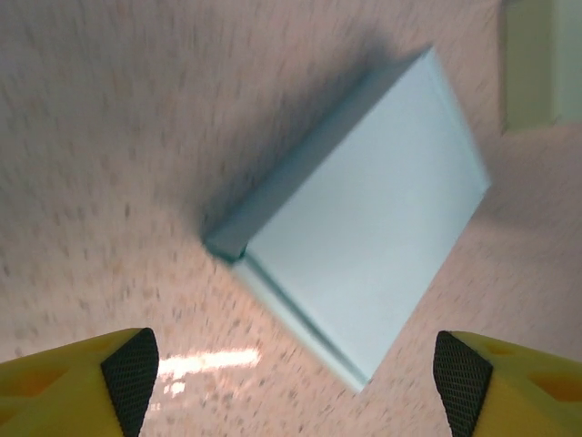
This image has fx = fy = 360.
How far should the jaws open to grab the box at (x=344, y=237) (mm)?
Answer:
About 105 mm.
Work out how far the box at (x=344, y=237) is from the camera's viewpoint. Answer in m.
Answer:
About 0.162 m.
